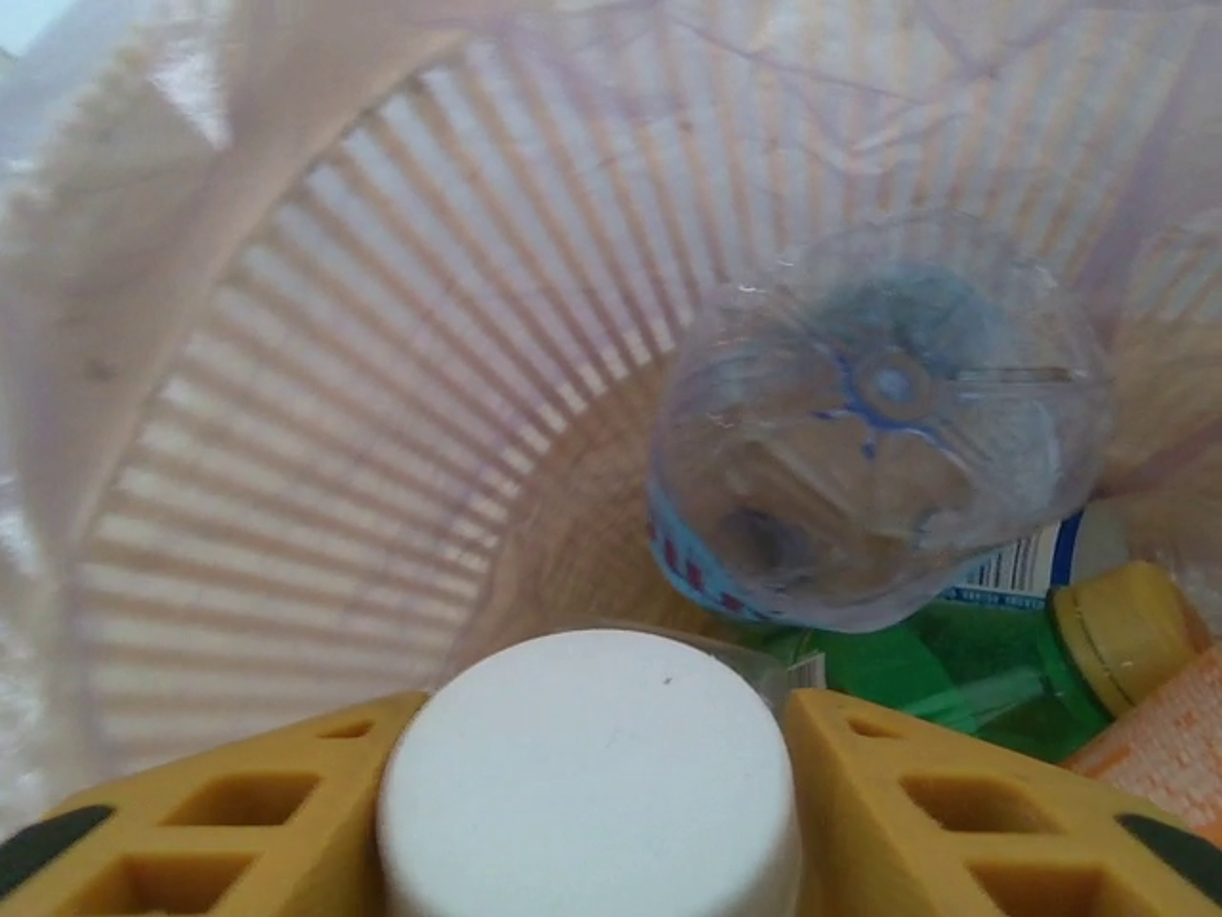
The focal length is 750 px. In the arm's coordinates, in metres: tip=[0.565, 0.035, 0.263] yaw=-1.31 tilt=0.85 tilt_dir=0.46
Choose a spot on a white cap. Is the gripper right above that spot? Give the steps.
White cap: pixel (592, 774)
Where the gripper would land: (612, 725)
Offset right in the image ≈ 0.005 m (measured parallel to the ground, though from here the point appears left of the landing spot)
Offset up in the image ≈ -0.005 m
Image right, in the arm's axes = (cos(yaw), sin(yaw)) = (cos(-1.31), sin(-1.31)) = (0.258, -0.966)
Image up, in the arm's axes = (-sin(yaw), cos(yaw)) = (0.966, 0.258)
Move = offset right · image right + offset up · image up = 0.005 · (0.258, -0.966) + (-0.005) · (0.966, 0.258) = (-0.004, -0.006) m
Goal = tip + move = (0.565, 0.035) + (-0.004, -0.006) = (0.561, 0.029) m
Distance to move = √((-0.004)² + (-0.006)²) = 0.007 m
Lined up (within 0.02 m)? 0.007 < 0.02, so yes
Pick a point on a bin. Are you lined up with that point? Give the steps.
Bin: pixel (382, 383)
Where the gripper would land: (612, 725)
Offset right in the image ≈ -0.033 m
Offset up in the image ≈ 0.047 m
Image right, in the arm's axes = (cos(yaw), sin(yaw)) = (cos(-1.31), sin(-1.31)) = (0.258, -0.966)
Image up, in the arm's axes = (-sin(yaw), cos(yaw)) = (0.966, 0.258)
Move = offset right · image right + offset up · image up = -0.033 · (0.258, -0.966) + 0.047 · (0.966, 0.258) = (0.037, 0.044) m
Goal = tip + move = (0.565, 0.035) + (0.037, 0.044) = (0.602, 0.079) m
Distance to move = √(0.037² + 0.044²) = 0.057 m
Lined up (within 0.02 m)? 0.057 ≥ 0.02, so no
